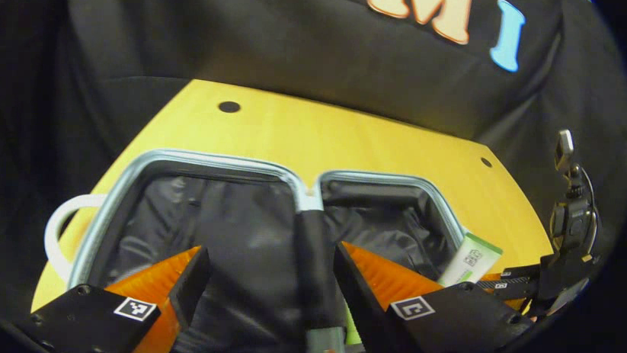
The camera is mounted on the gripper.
Along the camera's viewing axis, the table seen at (320, 128) is 57.1 centimetres out.
Seen from the camera, the suitcase seen at (213, 159) lies at a depth of 29.5 centimetres.
Of the point at (265, 202) and the point at (183, 245), the more distant from the viewpoint is the point at (265, 202).
Measured from the camera, the closer of the point at (177, 321) and the point at (376, 267) is the point at (177, 321).
